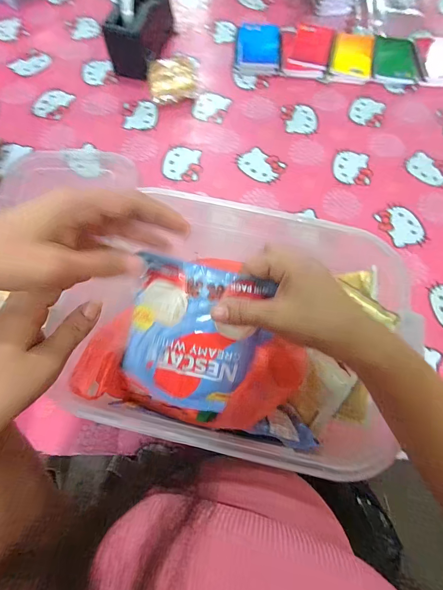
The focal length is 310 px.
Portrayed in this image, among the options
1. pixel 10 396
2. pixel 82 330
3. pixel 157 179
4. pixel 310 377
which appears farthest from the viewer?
pixel 157 179

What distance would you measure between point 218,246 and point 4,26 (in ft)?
2.52

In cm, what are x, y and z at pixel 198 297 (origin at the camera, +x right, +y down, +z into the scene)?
(-1.9, 0.2, 25.3)

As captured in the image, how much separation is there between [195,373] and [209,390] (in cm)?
2.1

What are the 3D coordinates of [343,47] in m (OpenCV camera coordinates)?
(0.262, -0.531, 0.662)

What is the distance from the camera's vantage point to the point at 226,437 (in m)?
0.30

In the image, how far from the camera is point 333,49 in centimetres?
66.2

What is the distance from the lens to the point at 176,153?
58.8 cm

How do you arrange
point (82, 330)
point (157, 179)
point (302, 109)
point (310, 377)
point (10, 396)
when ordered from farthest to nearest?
point (302, 109)
point (157, 179)
point (310, 377)
point (82, 330)
point (10, 396)

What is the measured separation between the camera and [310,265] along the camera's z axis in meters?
0.23

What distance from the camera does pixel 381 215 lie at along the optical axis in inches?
21.53

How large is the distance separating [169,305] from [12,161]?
546 millimetres

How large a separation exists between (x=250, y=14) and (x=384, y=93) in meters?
0.39

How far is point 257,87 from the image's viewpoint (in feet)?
2.15

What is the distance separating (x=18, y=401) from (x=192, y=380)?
0.13 m

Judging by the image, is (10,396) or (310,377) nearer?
(10,396)

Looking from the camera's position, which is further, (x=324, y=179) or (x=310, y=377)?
(x=324, y=179)

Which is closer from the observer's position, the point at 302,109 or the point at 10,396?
the point at 10,396

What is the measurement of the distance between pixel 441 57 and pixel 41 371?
95.9 centimetres

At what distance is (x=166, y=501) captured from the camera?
0.631 ft

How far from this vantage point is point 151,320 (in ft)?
0.88

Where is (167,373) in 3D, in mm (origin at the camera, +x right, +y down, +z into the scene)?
(-49, 70, 277)

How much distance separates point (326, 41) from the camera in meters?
0.67
